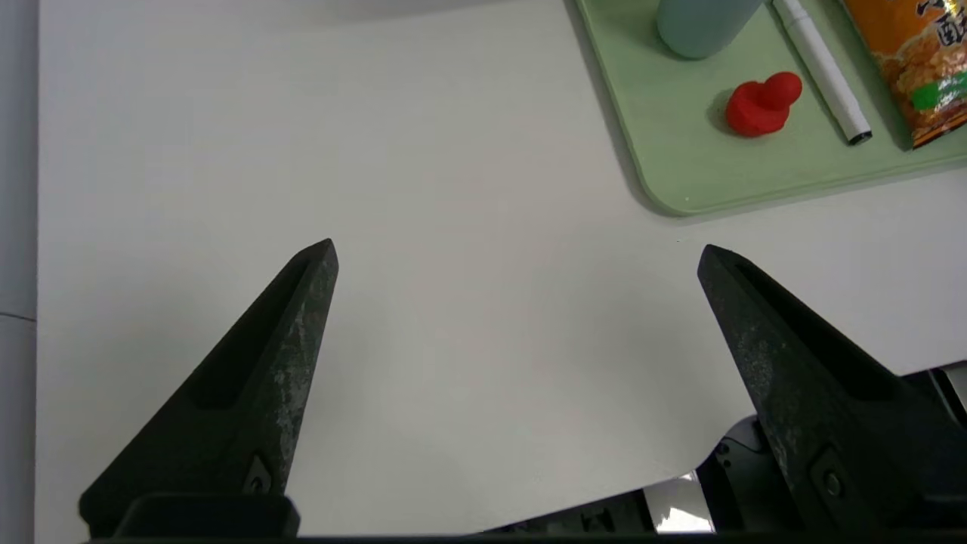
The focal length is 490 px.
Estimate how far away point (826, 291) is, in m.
0.35
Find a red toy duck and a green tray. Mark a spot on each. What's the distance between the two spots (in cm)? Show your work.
Red toy duck: at (757, 110), depth ≈ 35.9 cm
Green tray: at (710, 171), depth ≈ 36.9 cm
Gap across the image ≈ 5.3 cm
Depth gap = 36.9 - 35.9 = 1.0 cm
Total distance = sqrt(gap across the image^2 + depth gap^2) = sqrt(5.3^2 + 1.0^2) = 5.4 cm
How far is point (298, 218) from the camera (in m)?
0.35
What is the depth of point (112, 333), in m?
0.32
